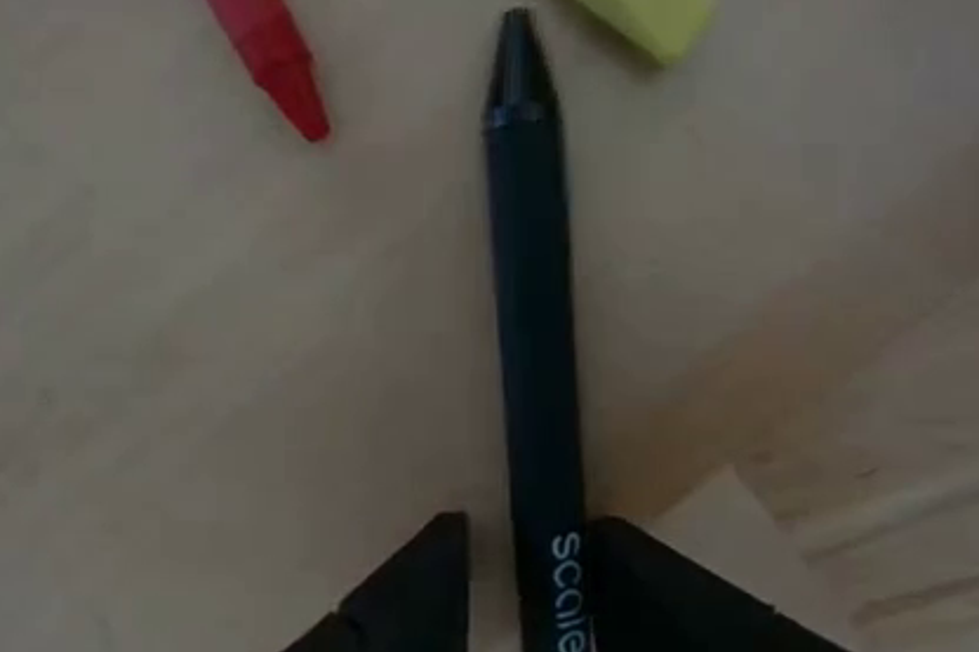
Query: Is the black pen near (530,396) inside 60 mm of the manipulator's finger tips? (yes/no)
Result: yes
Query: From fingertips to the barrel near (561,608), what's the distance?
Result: approx. 15 mm
